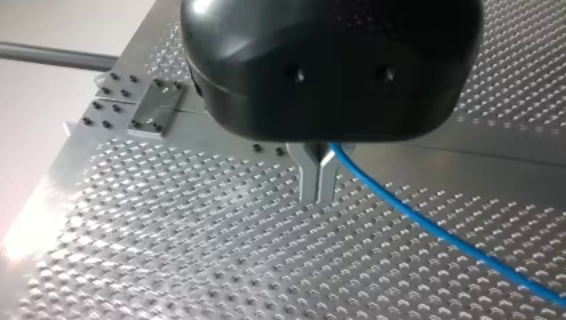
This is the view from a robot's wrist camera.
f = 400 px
**Am I right that the surface at 78,243 is closer to the camera than the surface at 543,24, or not? Return a boolean.**
True

**Let me know the depth of the surface at 490,110. Use centimetres.**
55.6 centimetres.

**How far is the surface at 160,256 from me, looking through this camera? Use centimetres.**
44.8 centimetres.

**how far is it the surface at 4,252 to the surface at 78,243
Use centimetres.**
8.1 centimetres.

**How far does the camera sit from the surface at 86,298? Use centimetres.**
42.3 centimetres.

